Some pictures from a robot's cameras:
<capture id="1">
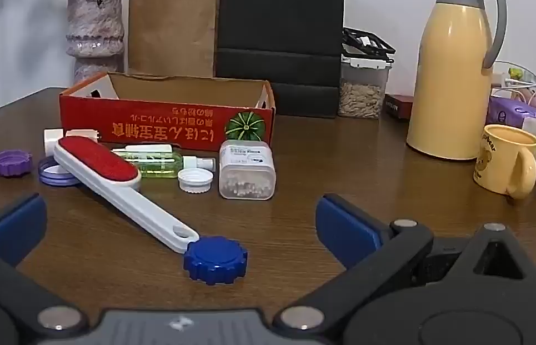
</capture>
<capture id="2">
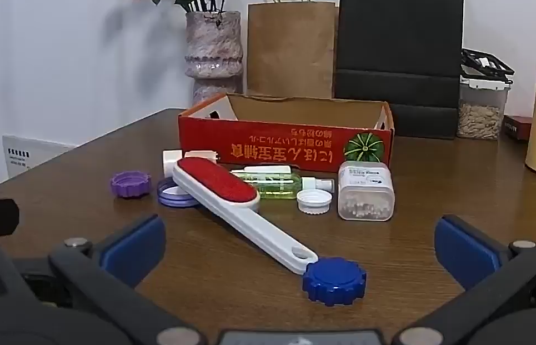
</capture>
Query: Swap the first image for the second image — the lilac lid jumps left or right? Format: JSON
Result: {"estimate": "right"}
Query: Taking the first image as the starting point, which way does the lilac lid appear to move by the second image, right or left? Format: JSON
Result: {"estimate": "right"}
